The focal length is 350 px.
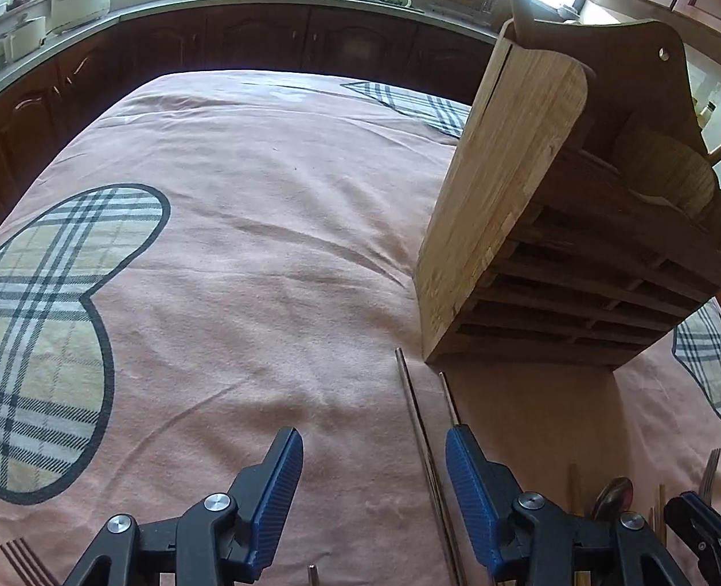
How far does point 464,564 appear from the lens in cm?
11.7

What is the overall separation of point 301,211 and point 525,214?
15.5cm

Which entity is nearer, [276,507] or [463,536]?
[276,507]

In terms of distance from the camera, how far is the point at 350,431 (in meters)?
0.147

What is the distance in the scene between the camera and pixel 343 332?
17.8 centimetres

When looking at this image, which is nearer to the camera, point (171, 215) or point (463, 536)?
point (463, 536)

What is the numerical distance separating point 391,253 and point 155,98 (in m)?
0.346

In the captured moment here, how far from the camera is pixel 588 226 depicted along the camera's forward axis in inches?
4.06

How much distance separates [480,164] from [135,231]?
20.2 centimetres

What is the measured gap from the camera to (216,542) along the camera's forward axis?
0.192 ft

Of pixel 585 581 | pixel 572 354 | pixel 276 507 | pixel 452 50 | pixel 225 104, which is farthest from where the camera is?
pixel 452 50

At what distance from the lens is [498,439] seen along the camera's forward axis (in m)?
0.157

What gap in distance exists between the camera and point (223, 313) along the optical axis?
17.1cm

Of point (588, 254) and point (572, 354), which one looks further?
point (572, 354)

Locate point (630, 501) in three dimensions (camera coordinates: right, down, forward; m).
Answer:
(0.154, 0.112, 0.130)

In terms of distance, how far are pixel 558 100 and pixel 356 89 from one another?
1.203 feet

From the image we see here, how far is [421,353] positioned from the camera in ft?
0.590

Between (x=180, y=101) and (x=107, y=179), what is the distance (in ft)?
0.487

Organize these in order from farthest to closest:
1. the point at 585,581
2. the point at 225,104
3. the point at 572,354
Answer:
the point at 225,104 → the point at 572,354 → the point at 585,581

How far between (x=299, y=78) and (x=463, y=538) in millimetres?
479

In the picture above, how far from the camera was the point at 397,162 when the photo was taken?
0.944 feet

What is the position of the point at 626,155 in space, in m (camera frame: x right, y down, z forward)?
(0.126, -0.073, 0.127)

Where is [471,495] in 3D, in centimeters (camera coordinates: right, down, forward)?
(3.0, 5.4, 8.2)
